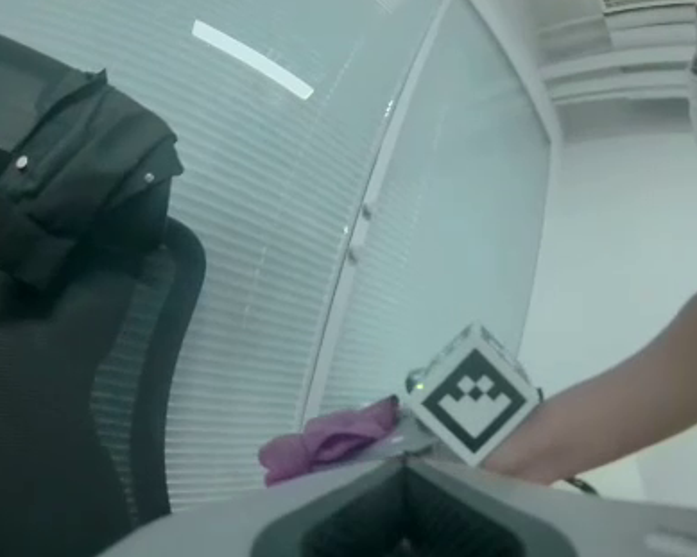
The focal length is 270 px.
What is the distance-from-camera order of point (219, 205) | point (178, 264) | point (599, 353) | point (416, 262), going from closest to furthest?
point (178, 264) → point (219, 205) → point (416, 262) → point (599, 353)

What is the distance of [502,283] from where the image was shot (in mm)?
1040

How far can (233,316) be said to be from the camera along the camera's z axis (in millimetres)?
486

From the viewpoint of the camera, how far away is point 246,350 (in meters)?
0.495

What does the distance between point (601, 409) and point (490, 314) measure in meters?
0.951

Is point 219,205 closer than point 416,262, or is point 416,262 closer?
point 219,205

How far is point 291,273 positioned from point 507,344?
106.3 cm

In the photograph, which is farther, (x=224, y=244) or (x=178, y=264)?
(x=224, y=244)

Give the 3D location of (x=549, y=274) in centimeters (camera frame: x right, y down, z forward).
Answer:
(110.7, -5.7, 126.8)

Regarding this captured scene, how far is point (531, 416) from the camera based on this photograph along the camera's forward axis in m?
0.144

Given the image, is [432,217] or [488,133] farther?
[488,133]

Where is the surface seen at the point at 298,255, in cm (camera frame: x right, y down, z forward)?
(-10.2, -4.8, 55.8)

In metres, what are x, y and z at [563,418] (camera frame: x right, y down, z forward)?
(0.145, 0.091, 0.132)

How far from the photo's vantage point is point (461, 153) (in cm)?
86.1

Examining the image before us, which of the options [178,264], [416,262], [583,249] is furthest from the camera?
[583,249]

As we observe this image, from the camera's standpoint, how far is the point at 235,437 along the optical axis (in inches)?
18.40

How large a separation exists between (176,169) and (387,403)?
1.190ft

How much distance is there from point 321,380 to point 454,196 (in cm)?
69.7

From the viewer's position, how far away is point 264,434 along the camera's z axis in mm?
500

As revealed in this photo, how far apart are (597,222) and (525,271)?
639 millimetres

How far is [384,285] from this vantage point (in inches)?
26.88

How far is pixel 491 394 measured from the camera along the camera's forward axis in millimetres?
143

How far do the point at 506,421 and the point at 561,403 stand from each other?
0.050 meters
